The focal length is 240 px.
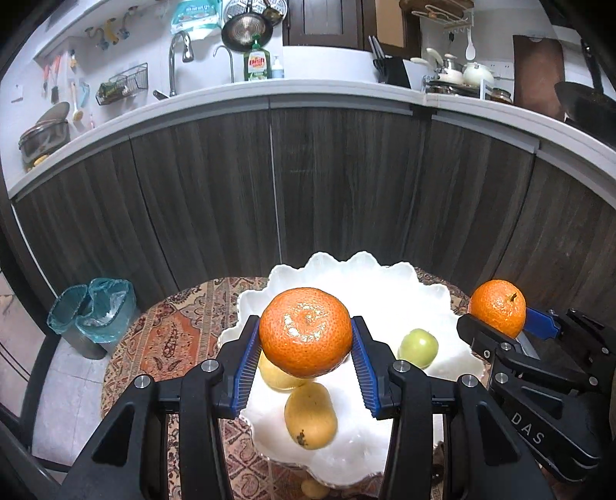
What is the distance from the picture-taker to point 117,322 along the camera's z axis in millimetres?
601

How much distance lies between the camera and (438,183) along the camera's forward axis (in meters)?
0.563

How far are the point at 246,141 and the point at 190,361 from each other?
1.710 feet

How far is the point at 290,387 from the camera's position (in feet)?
0.725

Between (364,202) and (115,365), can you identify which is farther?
(364,202)

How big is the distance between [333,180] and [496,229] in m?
0.449

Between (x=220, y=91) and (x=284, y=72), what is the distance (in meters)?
0.610

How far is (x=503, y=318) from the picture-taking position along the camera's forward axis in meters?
0.105

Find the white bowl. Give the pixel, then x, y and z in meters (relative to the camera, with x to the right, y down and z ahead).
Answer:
(389, 292), at (0.118, 0.044, 0.317)

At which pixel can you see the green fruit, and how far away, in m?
(418,347), 0.230 m

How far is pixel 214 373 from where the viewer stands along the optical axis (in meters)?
0.068

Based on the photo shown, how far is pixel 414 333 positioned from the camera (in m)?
0.244

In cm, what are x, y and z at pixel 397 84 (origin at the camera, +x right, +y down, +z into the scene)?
(43.5, -83.2, 82.4)

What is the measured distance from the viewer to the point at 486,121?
1.075 ft

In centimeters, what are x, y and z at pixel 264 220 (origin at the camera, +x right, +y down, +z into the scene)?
(-12.1, -12.2, 69.1)

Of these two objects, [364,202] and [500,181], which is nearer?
[500,181]

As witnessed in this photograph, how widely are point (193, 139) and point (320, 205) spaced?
41.2 centimetres

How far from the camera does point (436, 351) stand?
0.228m

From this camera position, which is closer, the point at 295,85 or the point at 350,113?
the point at 295,85
